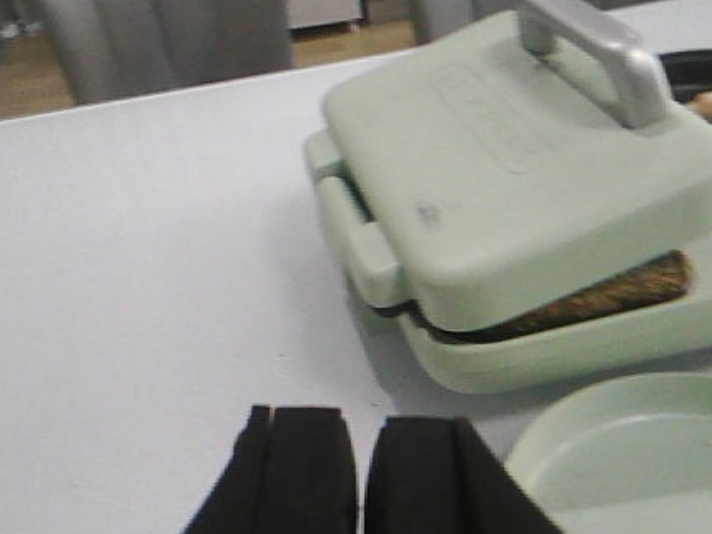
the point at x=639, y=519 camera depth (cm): 35.6
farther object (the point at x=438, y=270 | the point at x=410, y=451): point at x=438, y=270
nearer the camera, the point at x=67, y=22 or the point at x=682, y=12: point at x=682, y=12
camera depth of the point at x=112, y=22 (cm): 161.9
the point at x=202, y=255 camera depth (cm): 59.1
